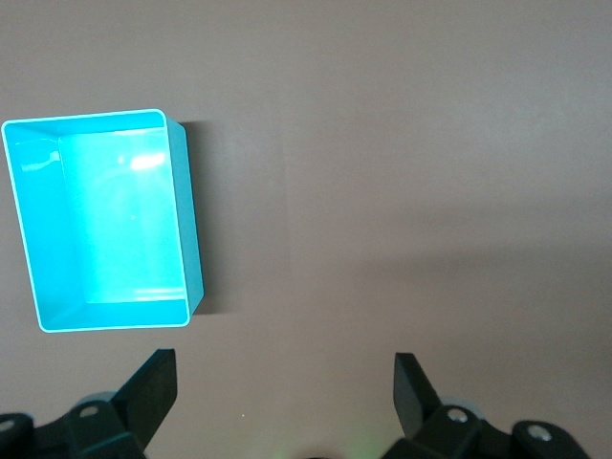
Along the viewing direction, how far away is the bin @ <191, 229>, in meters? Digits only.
0.614
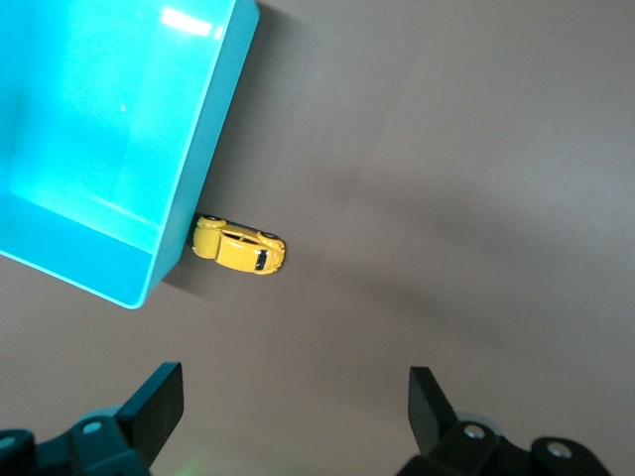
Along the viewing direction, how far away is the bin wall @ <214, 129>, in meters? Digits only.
0.391
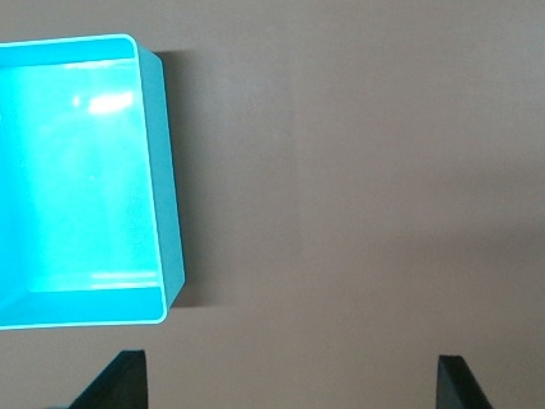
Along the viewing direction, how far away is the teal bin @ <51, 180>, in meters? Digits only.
0.679
